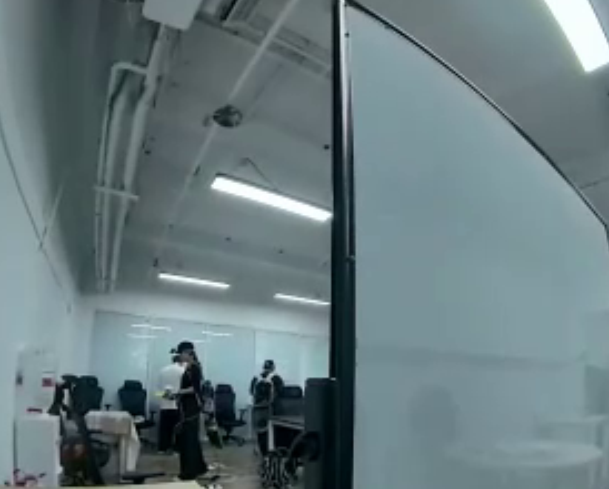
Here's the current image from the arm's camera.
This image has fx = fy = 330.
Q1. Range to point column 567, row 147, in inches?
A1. 116.0 in

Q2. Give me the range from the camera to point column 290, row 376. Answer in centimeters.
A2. 447.5 cm

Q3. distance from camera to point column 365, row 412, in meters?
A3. 0.267 m

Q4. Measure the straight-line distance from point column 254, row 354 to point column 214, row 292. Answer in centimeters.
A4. 110.5 cm

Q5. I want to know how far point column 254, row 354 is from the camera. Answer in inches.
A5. 180.5 in

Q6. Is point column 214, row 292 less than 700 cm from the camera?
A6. yes

